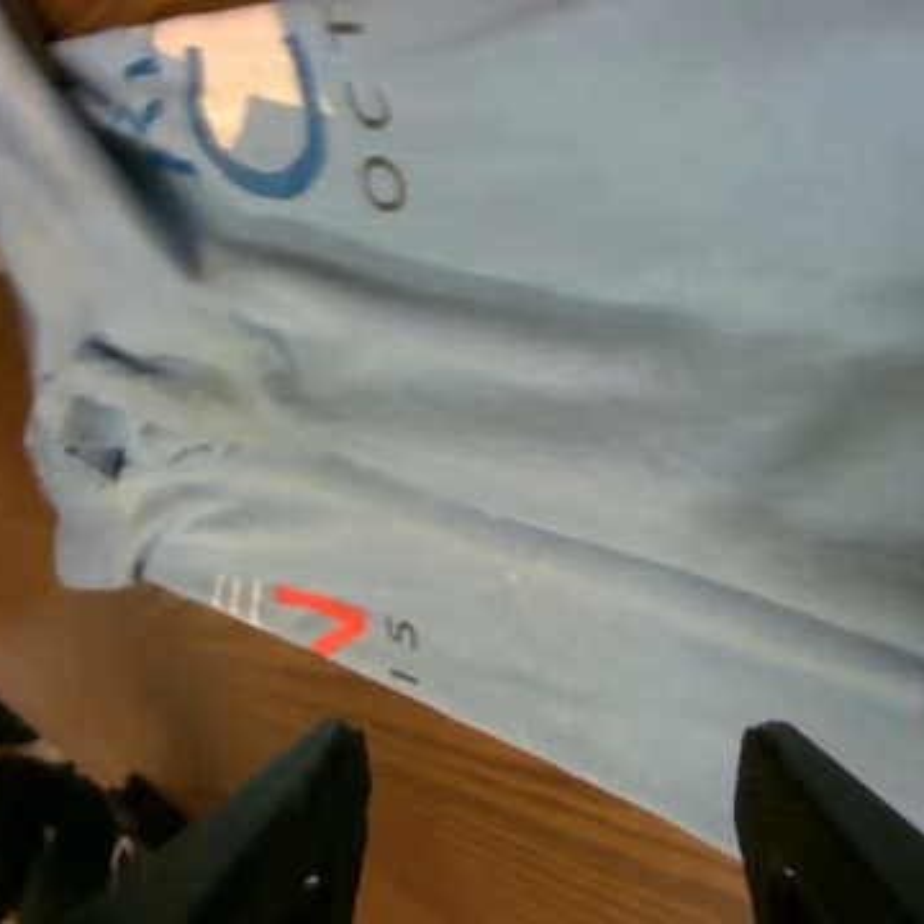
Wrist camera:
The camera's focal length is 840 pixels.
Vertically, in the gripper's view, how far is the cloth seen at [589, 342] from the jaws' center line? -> Up by 1.7 centimeters.
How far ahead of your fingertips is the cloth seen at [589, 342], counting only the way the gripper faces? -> ~10.9 centimeters.
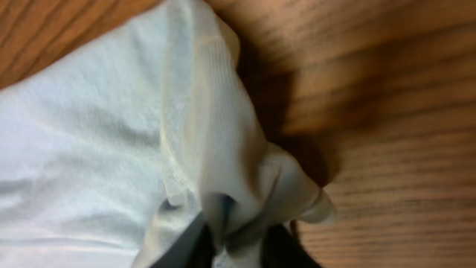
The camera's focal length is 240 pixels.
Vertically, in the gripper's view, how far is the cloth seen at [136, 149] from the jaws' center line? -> Up by 0.7 centimeters.
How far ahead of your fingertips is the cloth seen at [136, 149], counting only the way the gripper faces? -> ~4.6 centimeters.
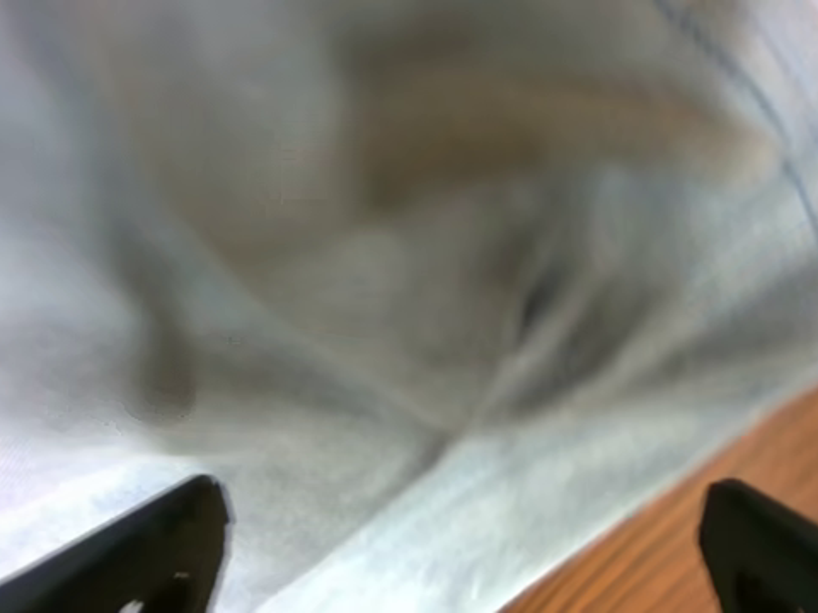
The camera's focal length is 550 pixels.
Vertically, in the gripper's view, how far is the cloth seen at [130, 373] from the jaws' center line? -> Up by 0.4 centimeters.
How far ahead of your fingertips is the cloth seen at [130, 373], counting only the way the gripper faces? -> ~3.7 centimeters.
